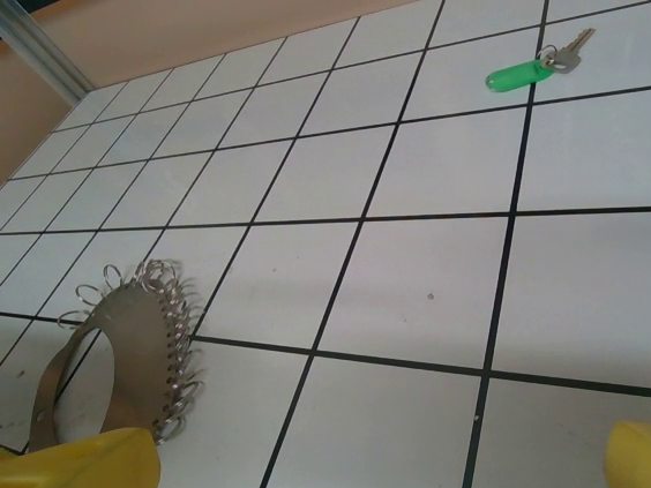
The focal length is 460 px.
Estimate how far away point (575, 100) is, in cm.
29.9
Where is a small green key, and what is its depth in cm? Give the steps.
Pixel: (506, 80)
Opposite edges: (487, 85), (545, 67)
Size in the image = √((545 - 487)² + (85 - 67)²) = 61 px
Physical size ≈ 4.3 cm
Depth = focal length · physical size / size in the image = 460 · 4.3 / 61 = 32.4 cm
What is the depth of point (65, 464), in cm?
7.5
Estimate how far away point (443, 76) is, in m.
0.373
